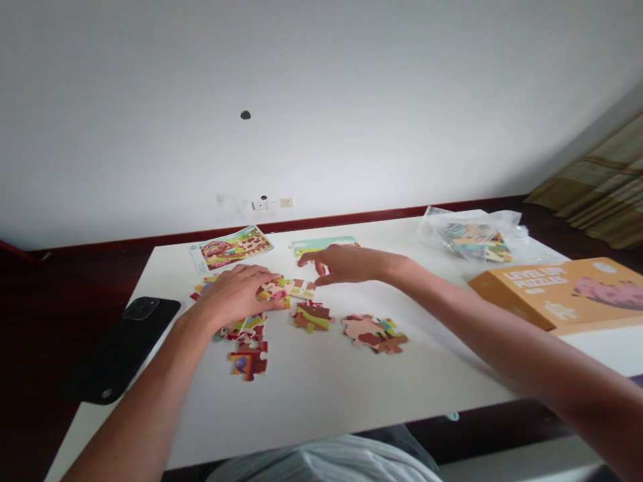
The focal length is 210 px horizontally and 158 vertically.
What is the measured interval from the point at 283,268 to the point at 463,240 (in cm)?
40.9

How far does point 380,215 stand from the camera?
1.706 metres

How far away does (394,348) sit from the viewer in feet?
1.075

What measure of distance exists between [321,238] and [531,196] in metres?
2.156

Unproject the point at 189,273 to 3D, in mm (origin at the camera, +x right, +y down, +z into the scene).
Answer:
(-284, 92, 408)

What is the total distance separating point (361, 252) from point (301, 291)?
0.557ft

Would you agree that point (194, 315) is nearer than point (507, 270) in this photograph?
Yes

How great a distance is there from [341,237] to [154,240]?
146.6 centimetres

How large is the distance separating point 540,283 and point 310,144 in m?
1.228

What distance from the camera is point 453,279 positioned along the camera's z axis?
0.449 metres

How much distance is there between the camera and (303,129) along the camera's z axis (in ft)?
3.770

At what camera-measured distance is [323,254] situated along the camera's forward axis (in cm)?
33.0

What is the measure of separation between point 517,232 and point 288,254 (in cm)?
50.8

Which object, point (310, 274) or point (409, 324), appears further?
point (310, 274)

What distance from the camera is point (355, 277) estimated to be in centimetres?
30.0

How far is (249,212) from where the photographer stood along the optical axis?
51.86 inches

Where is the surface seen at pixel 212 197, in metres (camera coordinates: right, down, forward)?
(-0.665, -0.354, 1.179)

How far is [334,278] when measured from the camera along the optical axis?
32.1 cm

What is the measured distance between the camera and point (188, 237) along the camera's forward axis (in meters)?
1.269

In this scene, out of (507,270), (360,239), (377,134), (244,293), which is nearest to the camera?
(244,293)

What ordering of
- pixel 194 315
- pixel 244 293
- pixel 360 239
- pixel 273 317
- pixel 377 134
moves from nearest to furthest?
pixel 194 315 → pixel 244 293 → pixel 273 317 → pixel 360 239 → pixel 377 134

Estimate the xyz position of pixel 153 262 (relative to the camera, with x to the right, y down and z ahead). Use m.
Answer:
(-0.389, 0.065, 0.427)

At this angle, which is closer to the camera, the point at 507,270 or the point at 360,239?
the point at 507,270
